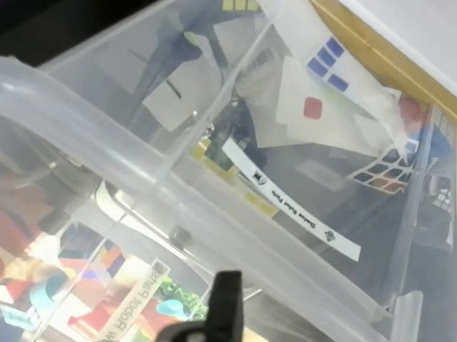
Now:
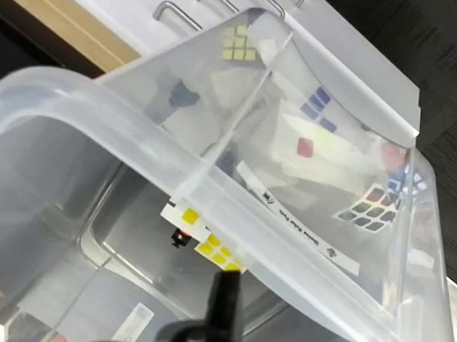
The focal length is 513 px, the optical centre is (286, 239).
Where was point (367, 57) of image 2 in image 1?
out of view
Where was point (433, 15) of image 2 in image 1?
out of view
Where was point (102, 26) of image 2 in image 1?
out of view
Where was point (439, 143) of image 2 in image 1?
out of view
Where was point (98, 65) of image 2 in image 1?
out of view
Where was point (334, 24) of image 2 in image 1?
out of view
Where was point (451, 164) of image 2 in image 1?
out of view
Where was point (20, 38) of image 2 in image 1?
out of view
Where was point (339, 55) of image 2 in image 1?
out of view
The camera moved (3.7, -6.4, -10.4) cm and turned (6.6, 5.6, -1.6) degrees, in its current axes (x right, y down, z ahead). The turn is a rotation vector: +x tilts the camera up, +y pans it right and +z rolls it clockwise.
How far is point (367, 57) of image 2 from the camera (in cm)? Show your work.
Same point in image 1: out of view, so can't triangulate
Depth by eye ≈ 115.1 cm
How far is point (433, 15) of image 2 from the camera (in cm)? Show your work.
Same point in image 1: out of view, so can't triangulate
Depth by eye ≈ 128.9 cm
